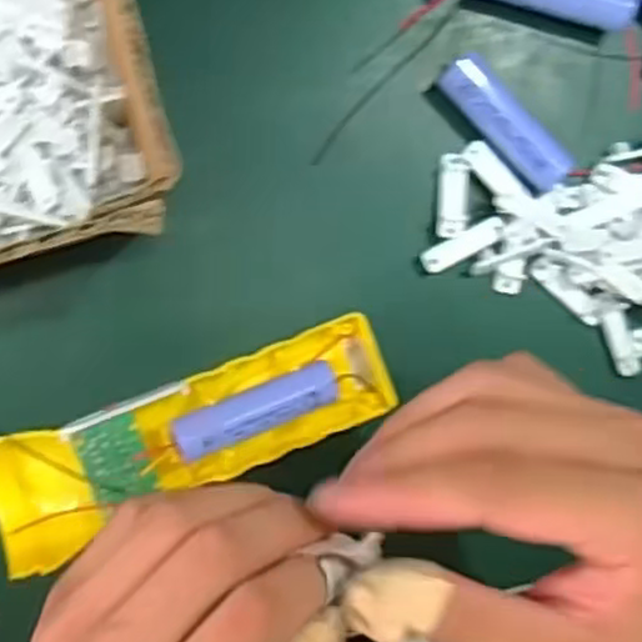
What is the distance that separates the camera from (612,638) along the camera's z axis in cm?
23.3

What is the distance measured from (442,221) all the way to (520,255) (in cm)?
3.6

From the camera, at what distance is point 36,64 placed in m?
0.304

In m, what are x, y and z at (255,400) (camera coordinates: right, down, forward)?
(-0.025, 0.030, 0.330)

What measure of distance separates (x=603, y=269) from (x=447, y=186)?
2.92 inches

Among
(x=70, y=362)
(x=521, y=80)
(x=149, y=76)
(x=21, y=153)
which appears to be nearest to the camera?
(x=149, y=76)

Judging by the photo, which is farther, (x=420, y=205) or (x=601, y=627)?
(x=420, y=205)

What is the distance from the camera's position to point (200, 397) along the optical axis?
34.1 centimetres

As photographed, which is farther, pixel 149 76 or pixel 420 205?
pixel 420 205

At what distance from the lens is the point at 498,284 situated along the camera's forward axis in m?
0.381

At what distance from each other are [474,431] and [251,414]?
10.8 cm

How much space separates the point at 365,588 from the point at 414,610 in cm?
1.4

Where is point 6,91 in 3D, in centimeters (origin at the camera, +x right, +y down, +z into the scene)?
(-11.5, -8.4, 30.6)

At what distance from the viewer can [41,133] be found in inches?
12.05

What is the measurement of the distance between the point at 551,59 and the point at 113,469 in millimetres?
257

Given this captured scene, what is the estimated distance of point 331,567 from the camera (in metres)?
0.237

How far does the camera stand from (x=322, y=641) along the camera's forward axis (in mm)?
240

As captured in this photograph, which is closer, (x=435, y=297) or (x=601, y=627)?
(x=601, y=627)

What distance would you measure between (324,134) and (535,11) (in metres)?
0.104

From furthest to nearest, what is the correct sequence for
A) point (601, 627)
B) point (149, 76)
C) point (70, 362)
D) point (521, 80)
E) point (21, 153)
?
1. point (521, 80)
2. point (70, 362)
3. point (21, 153)
4. point (149, 76)
5. point (601, 627)

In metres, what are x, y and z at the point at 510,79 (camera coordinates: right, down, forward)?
(0.082, -0.106, 0.390)

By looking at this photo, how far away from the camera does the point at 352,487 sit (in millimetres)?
240

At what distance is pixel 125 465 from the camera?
12.75 inches
